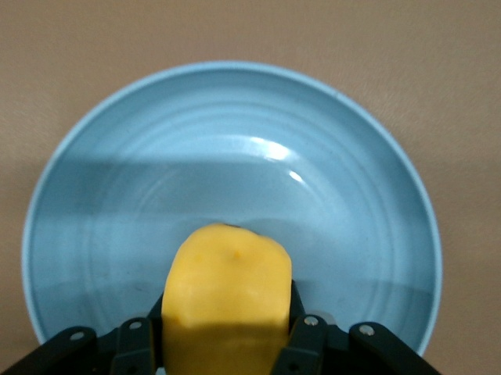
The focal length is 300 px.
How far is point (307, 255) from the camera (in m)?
0.162
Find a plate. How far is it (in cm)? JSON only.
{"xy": [258, 148], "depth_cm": 15.7}
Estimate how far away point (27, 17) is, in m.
0.160
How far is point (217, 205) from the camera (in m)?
0.163
